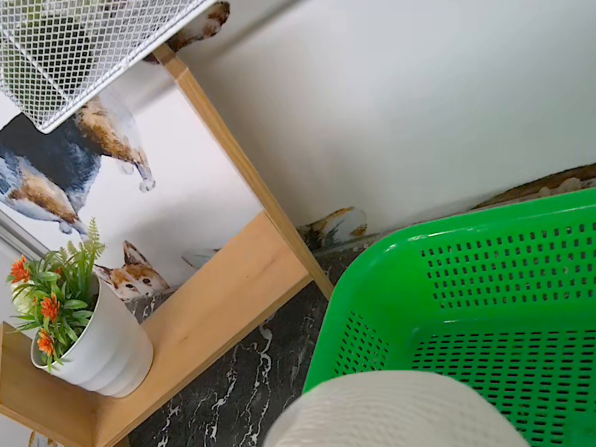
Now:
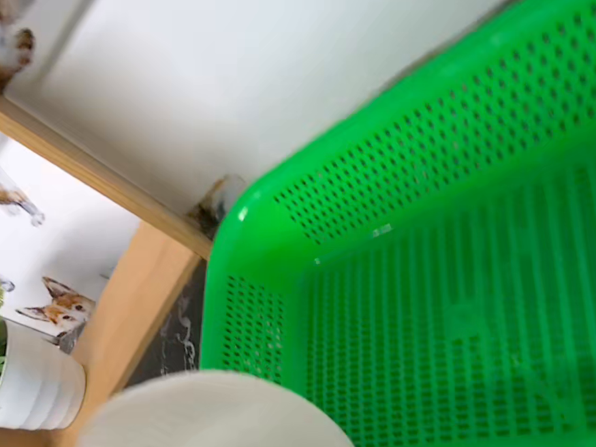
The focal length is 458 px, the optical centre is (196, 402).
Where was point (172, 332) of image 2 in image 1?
[250, 340]
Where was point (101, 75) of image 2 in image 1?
[278, 72]
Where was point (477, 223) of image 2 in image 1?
out of view
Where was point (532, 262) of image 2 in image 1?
out of view
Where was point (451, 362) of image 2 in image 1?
out of view
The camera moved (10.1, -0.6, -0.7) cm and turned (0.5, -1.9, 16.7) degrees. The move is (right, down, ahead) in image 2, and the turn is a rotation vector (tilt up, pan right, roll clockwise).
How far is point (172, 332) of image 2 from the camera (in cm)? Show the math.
Same point in image 1: (250, 340)
Lens distortion: small
Corrected for the turn = (250, 340) rotated by (-0.5, 1.9, -16.7) degrees = (246, 329)
Parallax in x = 246 - 172 = 74 px
Pixels from centre = 246 - 196 = 50 px
Depth = (focal length * move right - pixels from centre * move ahead) / parallax = (458 * 10.1 - 50 * (-0.7)) / 74 = (4625.8 - (-35)) / 74 = 4660.8 / 74 = 63.0 cm
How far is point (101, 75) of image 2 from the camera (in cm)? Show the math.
Same point in image 1: (278, 72)
Lens distortion: small, but non-square pixels can throw off triangulation
Depth by eye ≈ 45.7 cm
